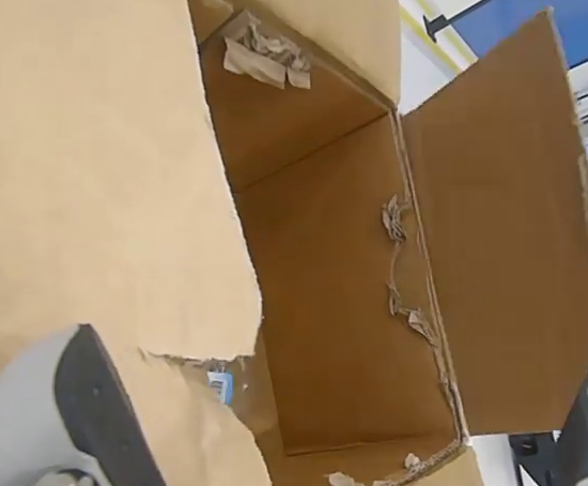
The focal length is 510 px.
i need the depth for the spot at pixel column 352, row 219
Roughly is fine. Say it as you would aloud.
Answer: three hundred eighty-six millimetres
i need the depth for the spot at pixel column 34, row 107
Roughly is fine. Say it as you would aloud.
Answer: one hundred fifty-four millimetres
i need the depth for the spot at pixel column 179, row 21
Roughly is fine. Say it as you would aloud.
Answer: two hundred nine millimetres
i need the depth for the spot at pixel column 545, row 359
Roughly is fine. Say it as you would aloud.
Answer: two hundred eighty-eight millimetres
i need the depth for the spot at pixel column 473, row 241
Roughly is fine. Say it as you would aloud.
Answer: three hundred twenty-eight millimetres
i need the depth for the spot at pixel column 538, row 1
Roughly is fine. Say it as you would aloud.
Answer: three thousand three hundred fifty-four millimetres
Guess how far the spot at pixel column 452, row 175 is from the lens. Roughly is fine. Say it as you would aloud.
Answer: three hundred forty-two millimetres
